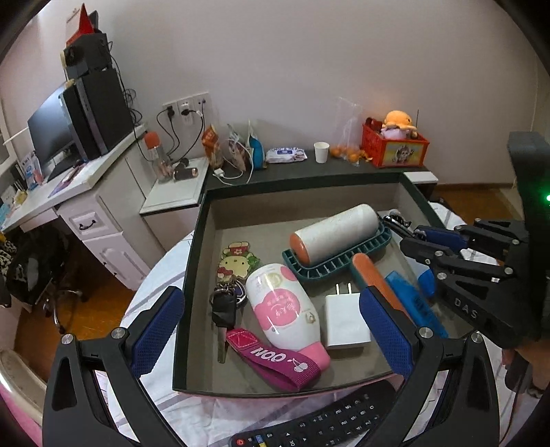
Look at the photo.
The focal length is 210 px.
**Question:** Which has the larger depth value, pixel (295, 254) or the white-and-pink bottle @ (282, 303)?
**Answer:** pixel (295, 254)

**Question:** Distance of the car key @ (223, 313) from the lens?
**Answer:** 18.8 cm

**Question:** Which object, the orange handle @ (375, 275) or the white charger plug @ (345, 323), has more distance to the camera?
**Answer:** the orange handle

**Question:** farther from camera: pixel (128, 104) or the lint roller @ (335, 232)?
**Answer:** pixel (128, 104)

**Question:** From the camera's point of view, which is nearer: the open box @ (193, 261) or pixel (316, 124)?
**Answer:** the open box @ (193, 261)

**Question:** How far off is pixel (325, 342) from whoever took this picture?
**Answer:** 15.9 cm

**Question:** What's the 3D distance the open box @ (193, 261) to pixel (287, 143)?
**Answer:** 96.3 cm

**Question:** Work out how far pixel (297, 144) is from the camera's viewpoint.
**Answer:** 102.8 cm

